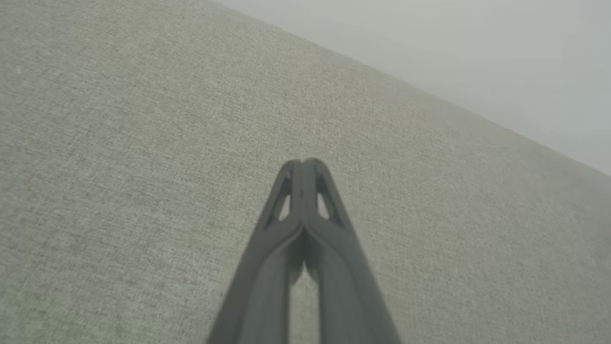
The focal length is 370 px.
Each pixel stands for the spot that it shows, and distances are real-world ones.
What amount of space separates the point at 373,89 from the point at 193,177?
25.3cm

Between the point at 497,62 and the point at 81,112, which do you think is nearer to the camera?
the point at 81,112

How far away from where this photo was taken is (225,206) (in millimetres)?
226

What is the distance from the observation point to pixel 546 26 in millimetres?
603

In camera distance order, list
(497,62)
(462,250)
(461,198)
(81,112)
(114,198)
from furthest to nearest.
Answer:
(497,62)
(461,198)
(462,250)
(81,112)
(114,198)

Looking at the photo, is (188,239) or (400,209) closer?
(188,239)

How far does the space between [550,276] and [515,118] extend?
0.526 metres

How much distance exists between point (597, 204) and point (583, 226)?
0.275 ft

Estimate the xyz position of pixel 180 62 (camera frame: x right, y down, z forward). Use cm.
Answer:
(-10.5, -9.2, 30.7)

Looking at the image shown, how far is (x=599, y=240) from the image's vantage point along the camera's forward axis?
36.6 cm

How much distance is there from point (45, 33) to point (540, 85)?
762 mm

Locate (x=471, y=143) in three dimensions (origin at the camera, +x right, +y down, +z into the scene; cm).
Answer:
(18.4, -3.2, 40.7)

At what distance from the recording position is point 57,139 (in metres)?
0.214

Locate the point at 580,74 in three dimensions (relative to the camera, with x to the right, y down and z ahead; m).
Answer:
(0.511, -0.181, 0.654)

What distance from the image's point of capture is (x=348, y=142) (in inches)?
12.38

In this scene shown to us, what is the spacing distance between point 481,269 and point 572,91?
602 mm

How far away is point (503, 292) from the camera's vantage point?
0.265m

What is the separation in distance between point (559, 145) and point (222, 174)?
79.1 cm

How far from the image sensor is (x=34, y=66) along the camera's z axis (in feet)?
0.804

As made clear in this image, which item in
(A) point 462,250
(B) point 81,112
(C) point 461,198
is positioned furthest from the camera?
(C) point 461,198

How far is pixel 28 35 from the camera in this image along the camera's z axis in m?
0.263

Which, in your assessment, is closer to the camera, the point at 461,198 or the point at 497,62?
the point at 461,198

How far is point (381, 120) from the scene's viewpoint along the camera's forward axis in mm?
364
